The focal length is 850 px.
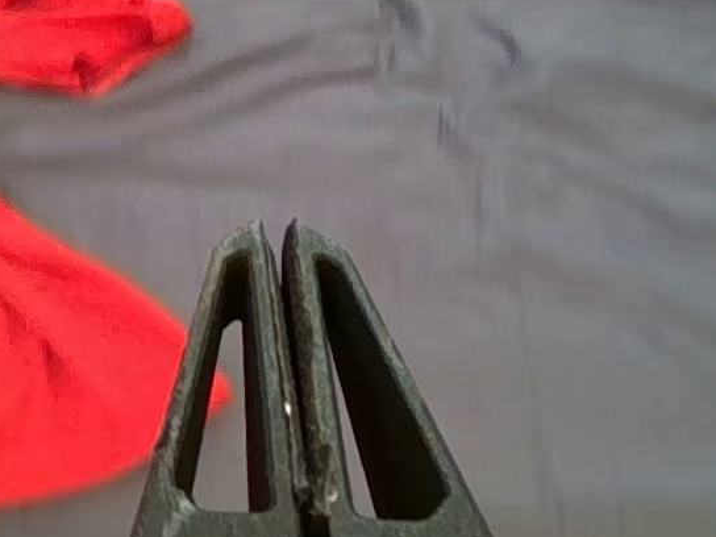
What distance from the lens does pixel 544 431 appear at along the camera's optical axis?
50.7 cm

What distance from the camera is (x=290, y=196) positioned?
1.850 ft

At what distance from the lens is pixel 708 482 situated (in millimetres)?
506

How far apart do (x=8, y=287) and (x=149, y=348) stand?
9.5 cm

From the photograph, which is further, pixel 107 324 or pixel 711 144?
pixel 711 144

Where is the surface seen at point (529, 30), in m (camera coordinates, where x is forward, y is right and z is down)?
(0.680, 0.127, -0.183)

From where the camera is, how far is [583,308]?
549 millimetres

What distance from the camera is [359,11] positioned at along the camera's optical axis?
26.75 inches

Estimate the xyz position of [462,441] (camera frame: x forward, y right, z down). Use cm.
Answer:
(49.7, 5.6, 9.7)

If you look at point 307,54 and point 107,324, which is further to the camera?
point 307,54

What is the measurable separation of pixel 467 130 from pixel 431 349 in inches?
6.87

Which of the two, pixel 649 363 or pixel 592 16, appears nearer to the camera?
pixel 649 363

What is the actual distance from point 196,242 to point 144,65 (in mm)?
162

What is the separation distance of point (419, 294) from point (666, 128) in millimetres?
233

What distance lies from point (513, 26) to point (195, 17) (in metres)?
0.247

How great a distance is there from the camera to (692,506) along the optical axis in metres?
0.499

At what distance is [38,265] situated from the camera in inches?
19.50

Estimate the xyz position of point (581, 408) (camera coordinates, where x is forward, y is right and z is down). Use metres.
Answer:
(0.517, 0.124, 0.080)

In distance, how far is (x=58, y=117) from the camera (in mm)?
564

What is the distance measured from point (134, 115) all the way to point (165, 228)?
9.7cm

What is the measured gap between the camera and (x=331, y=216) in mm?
553
